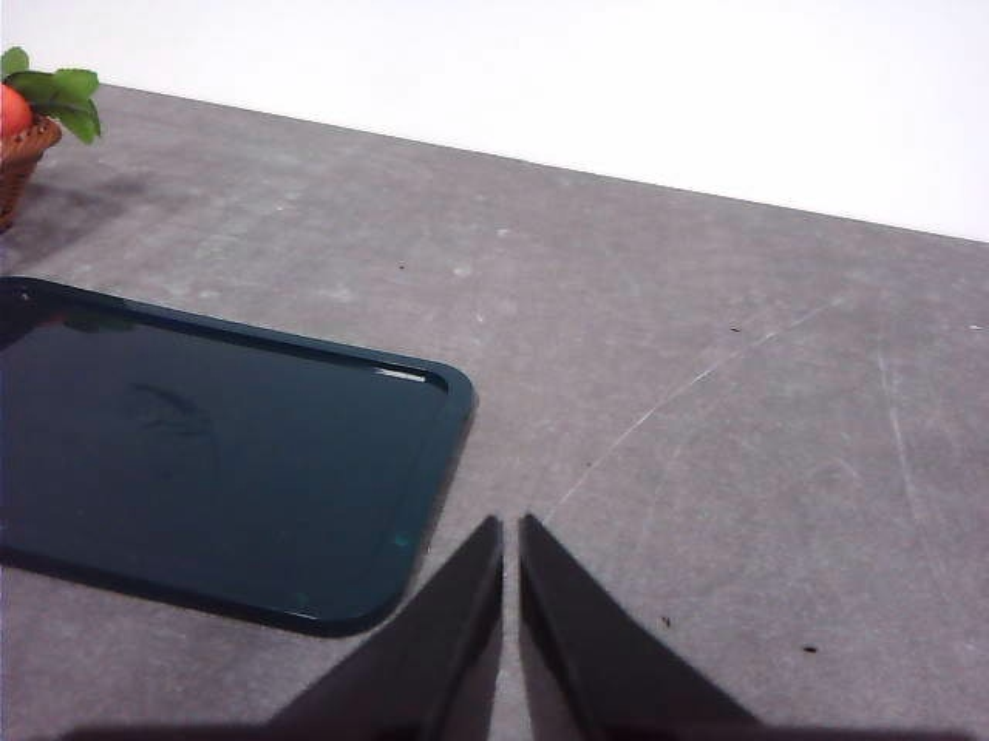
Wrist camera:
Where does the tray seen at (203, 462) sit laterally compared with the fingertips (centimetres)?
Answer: For the tray seen at (203, 462): 12.5 centimetres to the left.
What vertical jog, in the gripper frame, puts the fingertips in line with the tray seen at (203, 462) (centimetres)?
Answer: The up/down offset of the tray seen at (203, 462) from the tool axis, in the gripper's own frame, is 6.8 centimetres down.
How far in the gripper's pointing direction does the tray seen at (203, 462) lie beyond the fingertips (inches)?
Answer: Still 5.9 inches.
